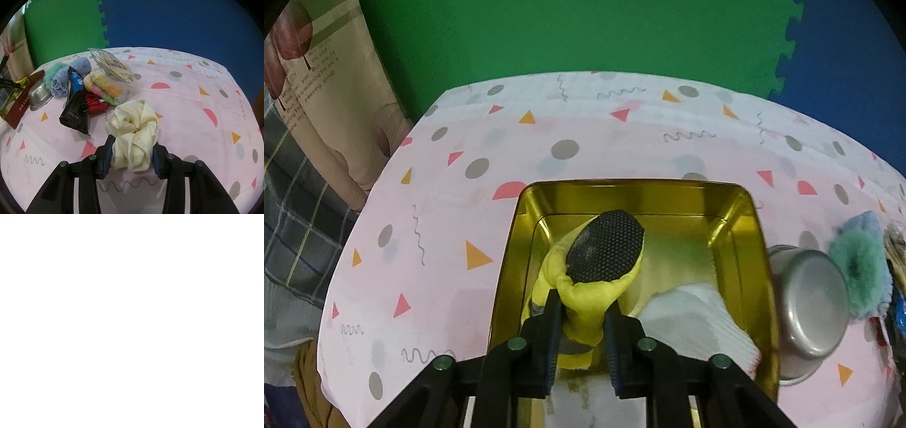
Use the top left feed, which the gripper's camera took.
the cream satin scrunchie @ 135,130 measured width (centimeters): 4.3
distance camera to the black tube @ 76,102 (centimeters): 11.2
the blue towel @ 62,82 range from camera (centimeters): 16.6
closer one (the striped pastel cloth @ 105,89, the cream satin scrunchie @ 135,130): cream satin scrunchie
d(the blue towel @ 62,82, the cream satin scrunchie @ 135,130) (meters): 0.174
